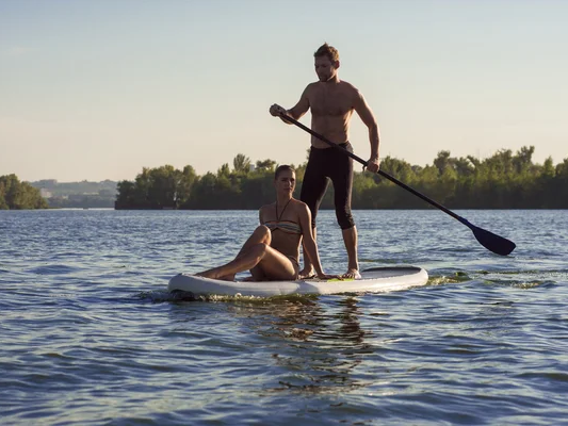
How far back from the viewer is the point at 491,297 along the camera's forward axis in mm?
10785

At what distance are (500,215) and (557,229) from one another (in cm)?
3835

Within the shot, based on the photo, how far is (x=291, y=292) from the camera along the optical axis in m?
9.70

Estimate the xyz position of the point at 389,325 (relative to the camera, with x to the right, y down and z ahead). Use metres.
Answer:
(1.00, 1.07, 8.26)

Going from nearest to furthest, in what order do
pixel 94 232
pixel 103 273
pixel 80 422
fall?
pixel 80 422
pixel 103 273
pixel 94 232

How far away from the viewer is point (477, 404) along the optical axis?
208 inches

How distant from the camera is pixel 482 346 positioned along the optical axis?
23.4ft

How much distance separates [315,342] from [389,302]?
115 inches

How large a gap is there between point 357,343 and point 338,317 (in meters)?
1.50

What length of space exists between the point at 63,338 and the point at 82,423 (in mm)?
2759

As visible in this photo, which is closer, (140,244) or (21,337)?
(21,337)

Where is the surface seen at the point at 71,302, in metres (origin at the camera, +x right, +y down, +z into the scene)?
(-2.46, 1.05, 10.05)

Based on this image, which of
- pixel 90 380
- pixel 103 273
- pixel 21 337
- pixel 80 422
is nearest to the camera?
pixel 80 422

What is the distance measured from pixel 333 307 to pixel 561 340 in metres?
2.75

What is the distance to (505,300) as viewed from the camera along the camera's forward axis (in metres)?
10.4

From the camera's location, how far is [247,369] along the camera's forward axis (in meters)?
6.17

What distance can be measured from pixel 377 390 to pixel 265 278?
14.6 ft

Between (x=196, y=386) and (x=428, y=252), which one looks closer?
(x=196, y=386)

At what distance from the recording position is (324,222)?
227 feet

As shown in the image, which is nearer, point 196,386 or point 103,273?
point 196,386

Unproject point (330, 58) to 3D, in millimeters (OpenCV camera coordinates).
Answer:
(541, -1790, 10022)

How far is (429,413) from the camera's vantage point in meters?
5.06

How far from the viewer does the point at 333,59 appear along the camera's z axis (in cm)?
1005
